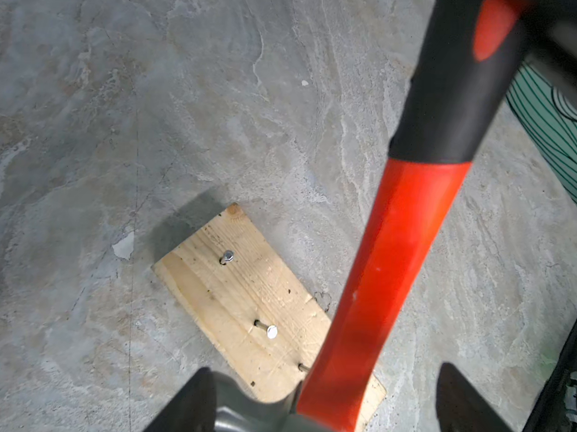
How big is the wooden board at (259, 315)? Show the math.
Real size ≈ 12.6 cm
Edge pixels: (193, 234), (298, 364)
Size in pixels = √((298 − 193)² + (364 − 234)²) = 167 px
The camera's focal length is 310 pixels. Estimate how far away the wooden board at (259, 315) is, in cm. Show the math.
Distance from the camera = focal length × real size / size in pixels = 310 × 12.6 / 167 = 23.4 cm
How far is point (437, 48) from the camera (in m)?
0.071
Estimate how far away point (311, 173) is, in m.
0.341
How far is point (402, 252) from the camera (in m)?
0.086
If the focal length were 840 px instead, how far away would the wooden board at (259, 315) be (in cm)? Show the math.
Distance from the camera = focal length × real size / size in pixels = 840 × 12.6 / 167 = 63.4 cm
